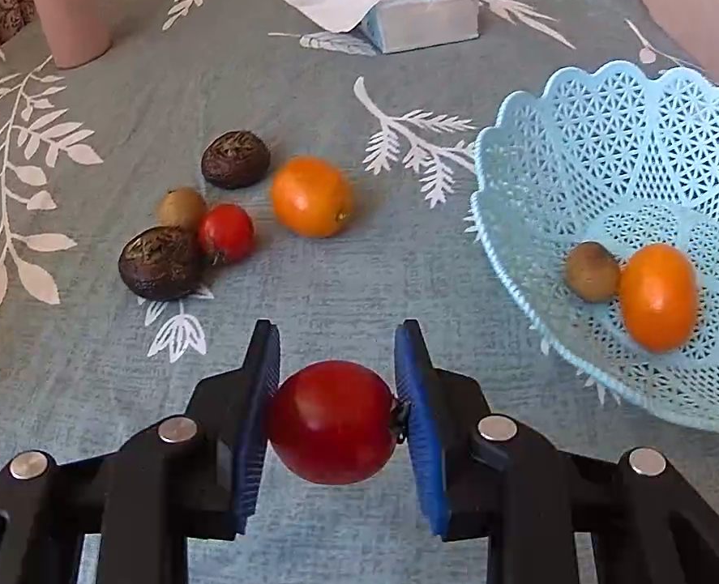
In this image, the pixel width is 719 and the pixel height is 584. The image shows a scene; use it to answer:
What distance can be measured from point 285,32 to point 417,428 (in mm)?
418

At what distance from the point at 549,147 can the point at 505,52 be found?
17.5 cm

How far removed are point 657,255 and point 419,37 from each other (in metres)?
0.28

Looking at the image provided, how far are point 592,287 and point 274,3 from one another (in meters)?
0.43

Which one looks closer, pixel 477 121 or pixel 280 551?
pixel 280 551

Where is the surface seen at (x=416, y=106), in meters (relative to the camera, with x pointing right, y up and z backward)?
(0.040, 0.124, -0.320)

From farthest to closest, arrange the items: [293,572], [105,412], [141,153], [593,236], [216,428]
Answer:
1. [141,153]
2. [593,236]
3. [105,412]
4. [293,572]
5. [216,428]

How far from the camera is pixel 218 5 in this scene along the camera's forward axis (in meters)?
0.46

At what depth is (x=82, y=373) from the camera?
0.20 meters

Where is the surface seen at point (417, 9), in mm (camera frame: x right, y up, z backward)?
(49, 222, -349)

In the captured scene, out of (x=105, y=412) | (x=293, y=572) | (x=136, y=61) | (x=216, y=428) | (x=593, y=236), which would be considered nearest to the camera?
(x=216, y=428)

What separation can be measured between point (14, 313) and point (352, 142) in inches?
8.76

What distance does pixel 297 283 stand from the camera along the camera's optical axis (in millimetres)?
230

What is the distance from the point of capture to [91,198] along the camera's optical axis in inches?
10.78

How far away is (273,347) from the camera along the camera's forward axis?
0.12 m

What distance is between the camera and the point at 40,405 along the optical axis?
0.608ft

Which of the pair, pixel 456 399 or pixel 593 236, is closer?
pixel 456 399

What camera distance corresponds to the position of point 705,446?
6.34 inches

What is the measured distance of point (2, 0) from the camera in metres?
0.49

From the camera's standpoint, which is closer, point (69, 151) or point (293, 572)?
point (293, 572)

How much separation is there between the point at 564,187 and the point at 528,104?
0.158ft

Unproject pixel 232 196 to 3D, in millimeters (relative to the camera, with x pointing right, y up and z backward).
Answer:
(-73, 54, -274)

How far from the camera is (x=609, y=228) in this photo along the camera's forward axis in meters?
0.24
